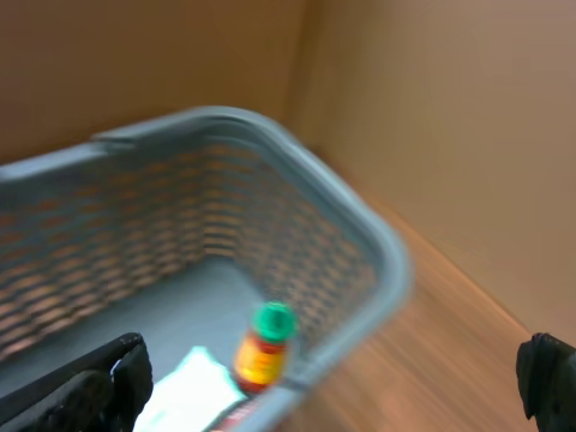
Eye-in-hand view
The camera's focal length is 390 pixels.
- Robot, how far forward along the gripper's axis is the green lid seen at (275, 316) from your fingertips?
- Roughly 24.9 centimetres.
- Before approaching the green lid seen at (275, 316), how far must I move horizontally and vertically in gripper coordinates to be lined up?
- It's 6.7 centimetres left and 20.1 centimetres down.
